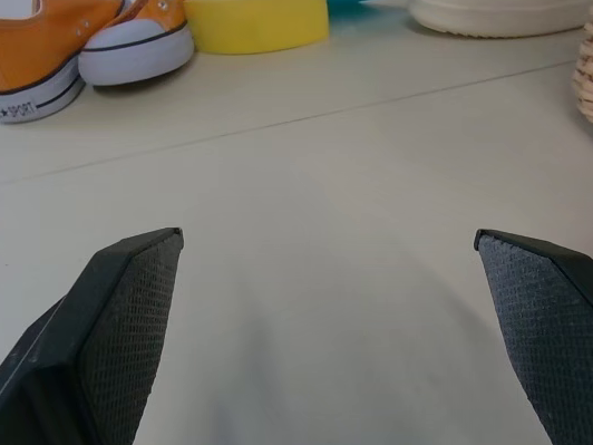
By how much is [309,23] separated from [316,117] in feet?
0.527

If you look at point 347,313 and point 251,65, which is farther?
point 251,65

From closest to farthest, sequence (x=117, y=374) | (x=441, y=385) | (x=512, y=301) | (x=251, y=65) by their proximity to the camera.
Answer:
(x=117, y=374) → (x=512, y=301) → (x=441, y=385) → (x=251, y=65)

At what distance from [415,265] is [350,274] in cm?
2.6

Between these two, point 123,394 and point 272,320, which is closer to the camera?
point 123,394

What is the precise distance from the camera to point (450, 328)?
14.8 centimetres

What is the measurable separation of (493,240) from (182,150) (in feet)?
0.731

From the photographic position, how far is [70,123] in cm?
34.1

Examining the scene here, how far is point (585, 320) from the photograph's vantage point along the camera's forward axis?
0.217 feet

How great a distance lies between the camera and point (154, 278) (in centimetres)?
8.5

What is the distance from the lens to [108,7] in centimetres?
44.0

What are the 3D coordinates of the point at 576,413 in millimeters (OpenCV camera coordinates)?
(43, 30, 68)

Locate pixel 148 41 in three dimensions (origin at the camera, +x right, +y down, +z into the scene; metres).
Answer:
(-0.121, -0.148, 0.353)

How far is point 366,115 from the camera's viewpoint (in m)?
0.285

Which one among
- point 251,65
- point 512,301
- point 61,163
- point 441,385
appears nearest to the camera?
point 512,301

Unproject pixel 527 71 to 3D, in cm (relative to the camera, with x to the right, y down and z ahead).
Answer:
(16.2, -10.6, 30.6)

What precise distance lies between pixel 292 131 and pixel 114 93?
0.627 feet

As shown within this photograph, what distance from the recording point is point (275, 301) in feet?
0.547

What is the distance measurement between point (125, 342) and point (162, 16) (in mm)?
375

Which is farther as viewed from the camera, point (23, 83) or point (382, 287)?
point (23, 83)

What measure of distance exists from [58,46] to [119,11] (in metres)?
0.129

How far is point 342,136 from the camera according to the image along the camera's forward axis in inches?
10.52

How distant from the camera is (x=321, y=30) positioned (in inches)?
16.18
